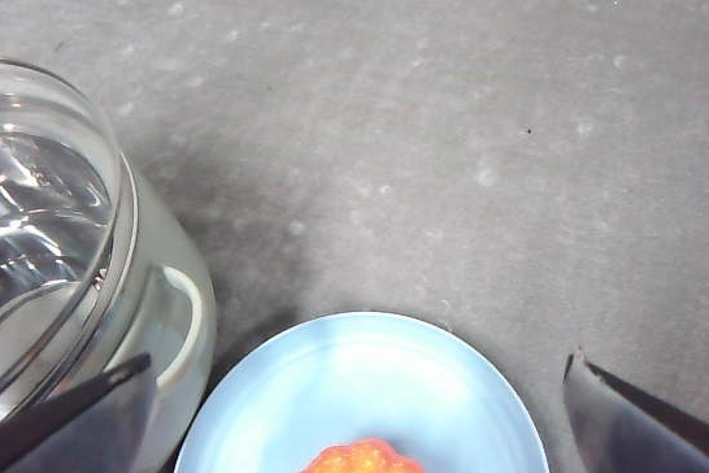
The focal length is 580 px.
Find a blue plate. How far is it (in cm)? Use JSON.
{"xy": [342, 378], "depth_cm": 36.0}
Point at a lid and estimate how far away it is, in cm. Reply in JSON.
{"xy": [33, 205], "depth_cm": 37.0}
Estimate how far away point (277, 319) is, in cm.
39.1
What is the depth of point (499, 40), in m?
0.51
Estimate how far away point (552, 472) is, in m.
0.32
